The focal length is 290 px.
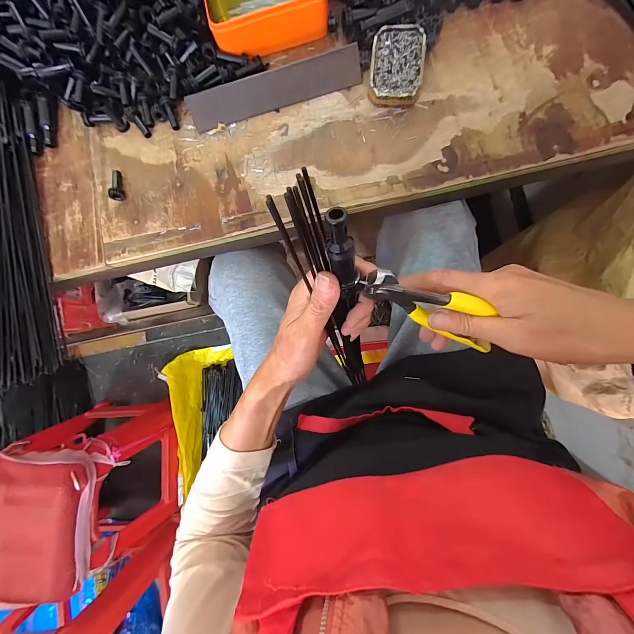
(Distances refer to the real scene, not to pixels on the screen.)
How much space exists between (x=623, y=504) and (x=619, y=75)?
17.37 inches

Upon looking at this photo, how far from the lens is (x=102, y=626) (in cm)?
73.1

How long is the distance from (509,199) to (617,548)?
0.956 metres

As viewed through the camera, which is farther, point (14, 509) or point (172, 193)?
point (14, 509)

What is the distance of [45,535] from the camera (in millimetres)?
631

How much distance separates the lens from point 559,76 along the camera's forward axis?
1.116ft

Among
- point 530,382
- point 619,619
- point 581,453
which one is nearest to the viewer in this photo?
point 619,619

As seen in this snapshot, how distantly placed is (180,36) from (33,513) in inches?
36.93

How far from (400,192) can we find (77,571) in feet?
3.258

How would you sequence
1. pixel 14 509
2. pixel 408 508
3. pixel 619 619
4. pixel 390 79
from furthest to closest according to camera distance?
pixel 14 509, pixel 390 79, pixel 408 508, pixel 619 619

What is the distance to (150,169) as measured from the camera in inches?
15.22

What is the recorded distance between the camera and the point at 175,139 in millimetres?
388

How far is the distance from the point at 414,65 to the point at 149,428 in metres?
1.089

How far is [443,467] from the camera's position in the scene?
0.780ft

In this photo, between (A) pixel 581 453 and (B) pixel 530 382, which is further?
(A) pixel 581 453

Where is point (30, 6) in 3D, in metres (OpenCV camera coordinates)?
(-0.344, -0.372, 0.352)

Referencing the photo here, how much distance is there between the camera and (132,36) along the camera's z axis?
1.184ft

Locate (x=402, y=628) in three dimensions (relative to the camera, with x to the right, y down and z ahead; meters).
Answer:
(0.048, 0.174, 0.164)

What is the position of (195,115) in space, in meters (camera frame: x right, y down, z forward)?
(-0.154, -0.255, 0.373)

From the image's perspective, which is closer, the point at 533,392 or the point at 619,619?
the point at 619,619

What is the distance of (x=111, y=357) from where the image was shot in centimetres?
115.2

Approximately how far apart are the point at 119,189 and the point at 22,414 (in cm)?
116.5

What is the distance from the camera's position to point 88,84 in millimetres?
379
